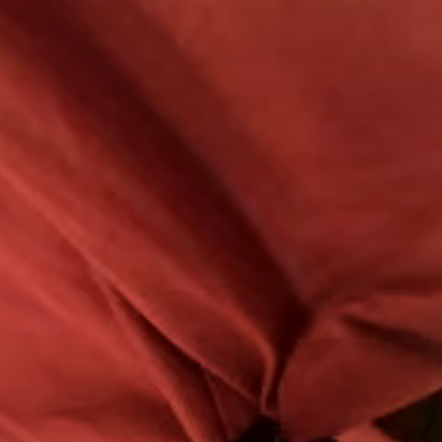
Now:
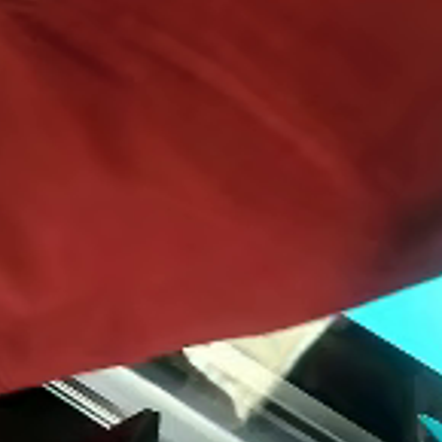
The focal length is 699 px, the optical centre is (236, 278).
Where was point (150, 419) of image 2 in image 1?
on the gripper
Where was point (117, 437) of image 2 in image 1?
on the gripper
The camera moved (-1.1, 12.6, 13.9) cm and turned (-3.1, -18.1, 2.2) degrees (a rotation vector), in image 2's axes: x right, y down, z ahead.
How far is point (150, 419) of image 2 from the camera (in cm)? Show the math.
In image 1: it moves with the camera, so can't triangulate
Estimated depth ≈ 16.0 cm
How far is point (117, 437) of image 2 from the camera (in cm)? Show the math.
In image 1: it moves with the camera, so can't triangulate
Estimated depth ≈ 14.5 cm
